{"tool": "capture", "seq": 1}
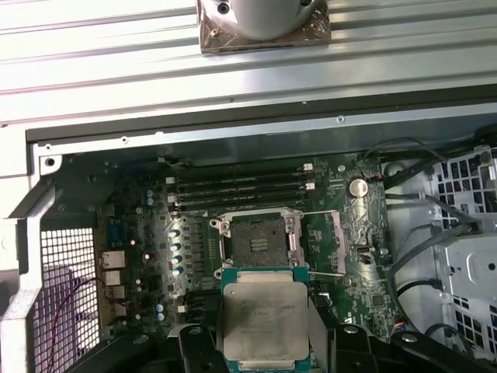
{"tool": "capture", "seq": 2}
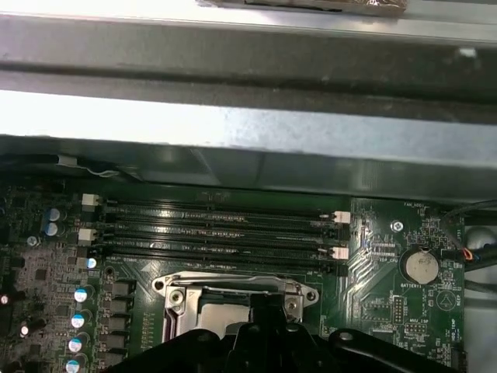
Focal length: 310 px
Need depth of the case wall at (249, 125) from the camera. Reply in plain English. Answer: I'd estimate 0.047 m.
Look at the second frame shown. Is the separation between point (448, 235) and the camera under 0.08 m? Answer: nope
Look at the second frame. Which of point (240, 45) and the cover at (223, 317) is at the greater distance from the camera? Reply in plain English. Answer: Probably the cover at (223, 317).
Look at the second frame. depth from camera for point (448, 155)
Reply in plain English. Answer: The camera is 0.047 m from point (448, 155).
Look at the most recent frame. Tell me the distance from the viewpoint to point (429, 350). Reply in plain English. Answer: I'd say 0.187 m.
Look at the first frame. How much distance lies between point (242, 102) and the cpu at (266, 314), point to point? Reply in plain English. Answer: They're about 0.272 m apart.
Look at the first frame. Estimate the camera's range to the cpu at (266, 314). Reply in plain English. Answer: Roughly 0.156 m from the viewpoint.
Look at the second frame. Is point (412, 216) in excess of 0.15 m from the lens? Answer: yep
